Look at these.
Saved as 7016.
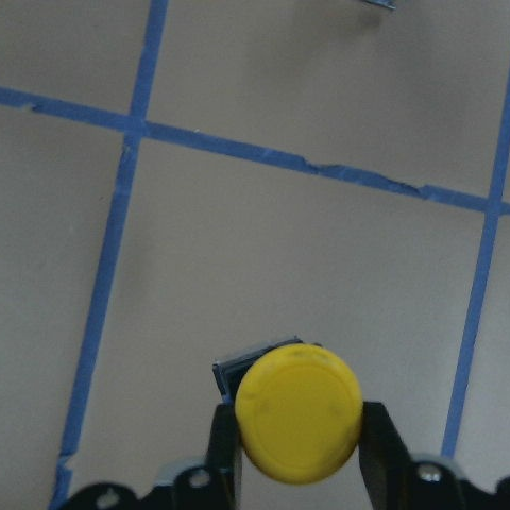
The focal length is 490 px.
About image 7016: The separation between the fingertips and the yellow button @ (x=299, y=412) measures 19 mm.
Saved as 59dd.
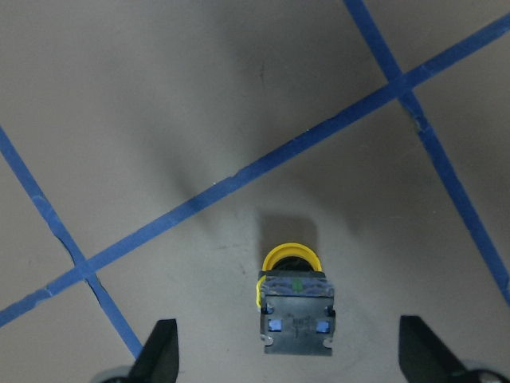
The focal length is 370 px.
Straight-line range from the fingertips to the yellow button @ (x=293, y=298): 18 mm.
